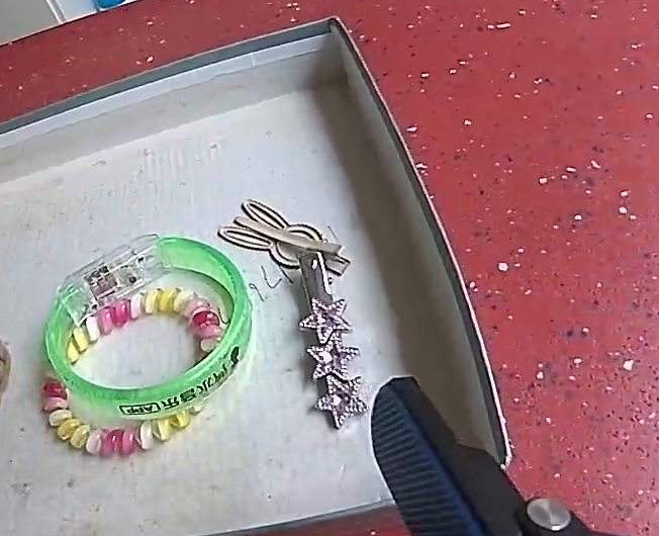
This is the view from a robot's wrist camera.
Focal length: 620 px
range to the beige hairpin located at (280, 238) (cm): 23.9
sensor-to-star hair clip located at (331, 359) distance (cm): 20.2
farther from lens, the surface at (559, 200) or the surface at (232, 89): surface at (232, 89)
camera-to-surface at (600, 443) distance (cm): 18.3
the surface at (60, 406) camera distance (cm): 20.6
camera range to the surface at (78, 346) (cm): 22.0
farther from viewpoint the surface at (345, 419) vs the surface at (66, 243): surface at (66, 243)
